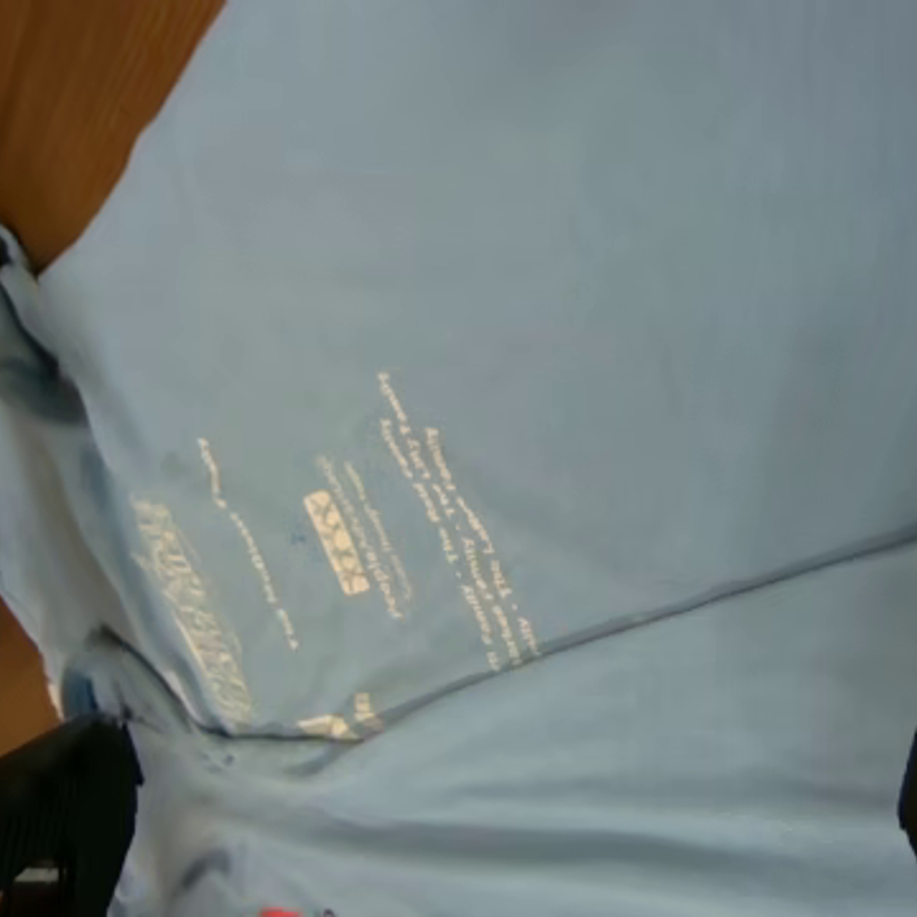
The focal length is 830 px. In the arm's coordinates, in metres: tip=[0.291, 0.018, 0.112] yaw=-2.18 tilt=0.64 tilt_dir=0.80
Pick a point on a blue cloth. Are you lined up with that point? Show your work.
Blue cloth: at (564, 304)
Going straight down, the gripper lands at: (838, 470)
Error right in the picture ≈ -0.077 m
Error up in the picture ≈ 0.029 m
Picture right, in the arm's axes = (cos(yaw), sin(yaw)) = (cos(-2.18), sin(-2.18)) = (-0.572, -0.820)
Picture up, in the arm's axes = (-sin(yaw), cos(yaw)) = (0.820, -0.572)
Move = error right × picture right + error up × picture up = -0.077 × (-0.572, -0.820) + 0.029 × (0.820, -0.572) = (0.068, 0.047) m
Target = tip + move = (0.291, 0.018) + (0.068, 0.047) = (0.359, 0.065) m
Length of the move = √(0.068² + 0.047²) = 0.083 m
Lined up (within 0.02 m)? 0.083 ≥ 0.02, so no
